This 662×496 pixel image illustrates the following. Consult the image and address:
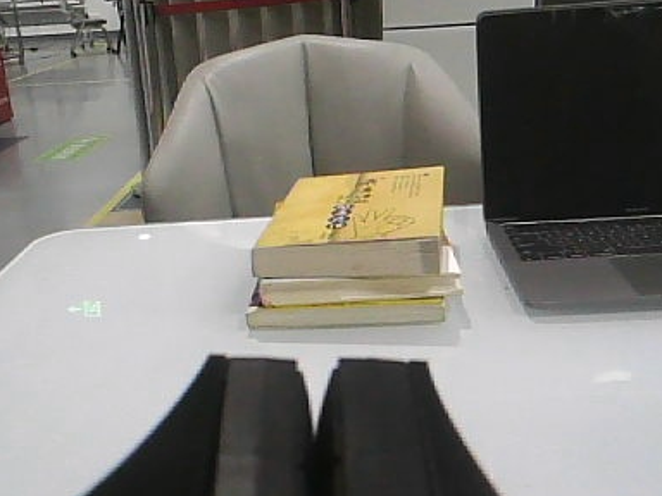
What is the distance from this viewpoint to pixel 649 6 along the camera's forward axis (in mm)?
804

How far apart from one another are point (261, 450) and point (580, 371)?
0.502 metres

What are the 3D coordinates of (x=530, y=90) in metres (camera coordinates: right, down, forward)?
(0.192, -0.152, 0.818)

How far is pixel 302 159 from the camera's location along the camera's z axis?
47.34 inches

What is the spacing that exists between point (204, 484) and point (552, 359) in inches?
20.61

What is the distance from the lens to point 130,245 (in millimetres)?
874

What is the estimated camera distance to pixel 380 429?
0.317ft

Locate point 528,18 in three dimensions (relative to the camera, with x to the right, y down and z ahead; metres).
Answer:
(0.188, -0.219, 0.807)

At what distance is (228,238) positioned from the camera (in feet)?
2.872

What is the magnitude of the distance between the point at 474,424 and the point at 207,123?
2.454 ft

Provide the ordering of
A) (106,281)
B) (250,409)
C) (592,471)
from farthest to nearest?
(106,281) → (592,471) → (250,409)

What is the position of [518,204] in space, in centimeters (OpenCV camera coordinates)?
(18.4, -4.3, 83.7)

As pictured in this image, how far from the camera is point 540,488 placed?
44.7 cm

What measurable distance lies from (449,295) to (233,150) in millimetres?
563

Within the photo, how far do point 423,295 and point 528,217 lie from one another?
23.7cm

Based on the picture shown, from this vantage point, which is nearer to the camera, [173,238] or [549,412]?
[549,412]

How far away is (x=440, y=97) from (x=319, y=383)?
0.685 meters

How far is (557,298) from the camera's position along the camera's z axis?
0.653 m

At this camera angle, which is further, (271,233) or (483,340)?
(271,233)

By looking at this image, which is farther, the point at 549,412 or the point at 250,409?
the point at 549,412

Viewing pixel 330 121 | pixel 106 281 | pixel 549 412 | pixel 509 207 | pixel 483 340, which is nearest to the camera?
pixel 549 412

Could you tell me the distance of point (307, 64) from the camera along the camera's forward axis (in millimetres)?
1205

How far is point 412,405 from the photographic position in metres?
0.102
